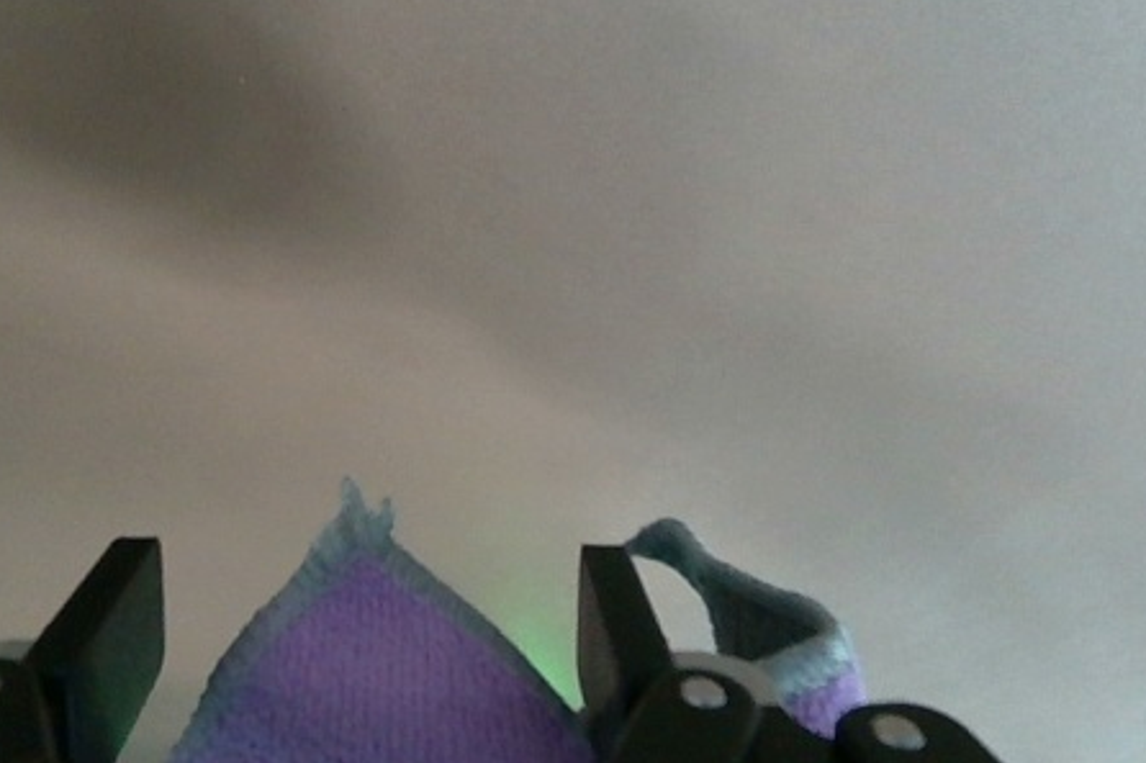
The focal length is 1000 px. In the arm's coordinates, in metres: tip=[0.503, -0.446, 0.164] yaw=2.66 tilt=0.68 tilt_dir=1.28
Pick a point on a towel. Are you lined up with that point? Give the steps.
Towel: pixel (376, 710)
Where the gripper would land if lowered straight down: (359, 540)
Gap right in the image ≈ -0.001 m
Gap up in the image ≈ 0.012 m, after correcting for the viewing angle (in raw pixels, the point is below the landing spot)
Image right, in the arm's axes = (cos(yaw), sin(yaw)) = (cos(2.66), sin(2.66)) = (-0.886, 0.463)
Image up, in the arm's axes = (-sin(yaw), cos(yaw)) = (-0.463, -0.886)
Move = gap right × image right + gap up × image up = -0.001 × (-0.886, 0.463) + 0.012 × (-0.463, -0.886) = (-0.005, -0.011) m
Target = tip + move = (0.503, -0.446) + (-0.005, -0.011) = (0.498, -0.457) m
Distance to move = √((-0.005)² + (-0.011)²) = 0.012 m
Lined up (within 0.02 m)? 0.012 < 0.02, so yes
